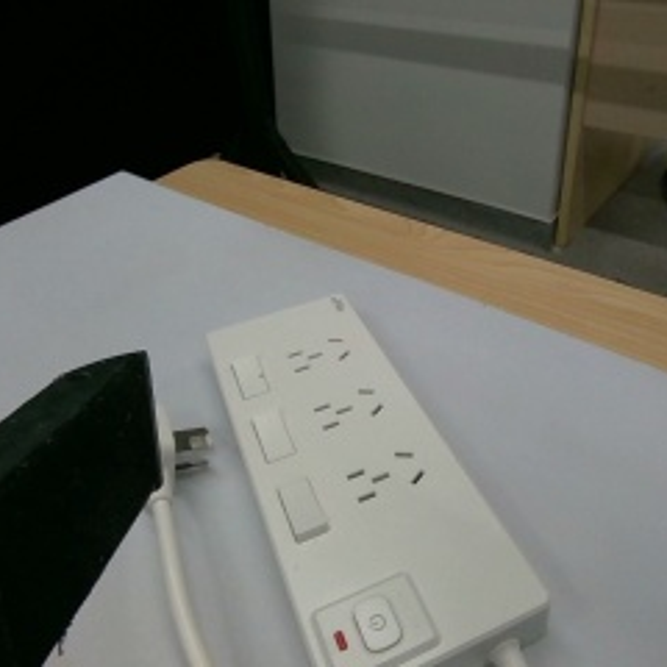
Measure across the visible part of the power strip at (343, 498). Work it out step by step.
Physical size ≈ 8.2 cm
Opposite edges: (267, 525), (454, 461)
Size in the image = √((454 - 267)² + (525 - 461)²) = 198 px
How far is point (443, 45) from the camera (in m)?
1.427
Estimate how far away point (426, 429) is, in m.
0.277
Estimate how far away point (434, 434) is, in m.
0.274
